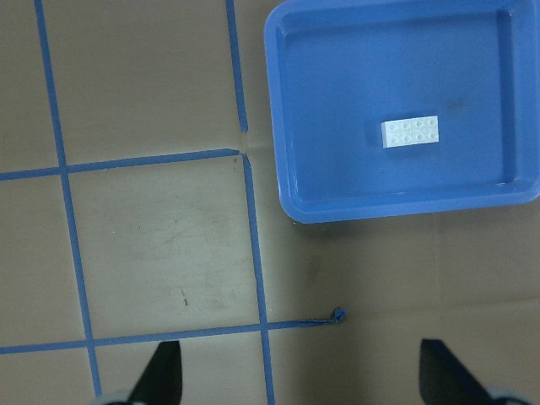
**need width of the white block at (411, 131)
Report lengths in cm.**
I'd put it at 3.1 cm.

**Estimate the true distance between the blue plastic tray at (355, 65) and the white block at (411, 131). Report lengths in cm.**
Estimated: 10.9 cm.

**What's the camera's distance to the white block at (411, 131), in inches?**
The camera is 19.1 in from the white block at (411, 131).

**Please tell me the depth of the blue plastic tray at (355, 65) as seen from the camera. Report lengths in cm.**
Roughly 49.6 cm.

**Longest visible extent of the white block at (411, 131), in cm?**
I'd say 6.7 cm.

